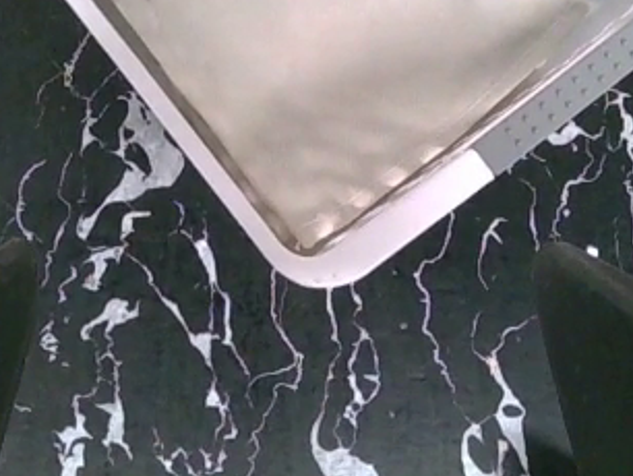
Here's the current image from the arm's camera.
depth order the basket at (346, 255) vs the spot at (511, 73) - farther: spot at (511, 73)
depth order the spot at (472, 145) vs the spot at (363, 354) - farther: spot at (363, 354)
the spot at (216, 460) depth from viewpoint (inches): 11.9
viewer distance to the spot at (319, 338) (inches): 12.1
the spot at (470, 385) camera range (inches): 12.1
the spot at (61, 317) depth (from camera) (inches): 11.9
